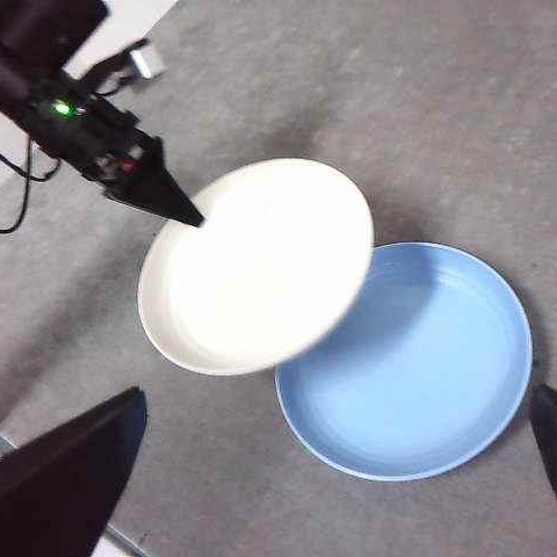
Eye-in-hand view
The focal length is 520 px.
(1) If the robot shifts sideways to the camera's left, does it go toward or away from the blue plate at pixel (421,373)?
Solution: Away from.
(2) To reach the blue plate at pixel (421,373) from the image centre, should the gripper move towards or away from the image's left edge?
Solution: Away from.
